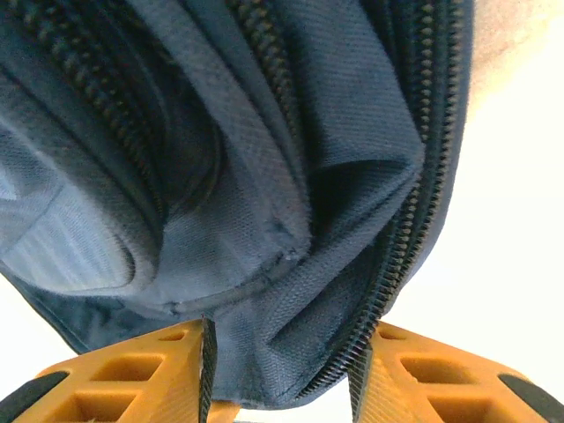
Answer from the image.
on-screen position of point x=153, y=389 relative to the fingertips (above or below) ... below
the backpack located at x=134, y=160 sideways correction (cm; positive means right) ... -3.5
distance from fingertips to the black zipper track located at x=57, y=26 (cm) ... 8.6
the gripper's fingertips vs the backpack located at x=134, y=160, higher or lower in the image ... lower
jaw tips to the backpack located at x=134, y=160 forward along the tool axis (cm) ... 0.7
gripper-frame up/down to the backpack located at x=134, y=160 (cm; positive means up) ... 4.9
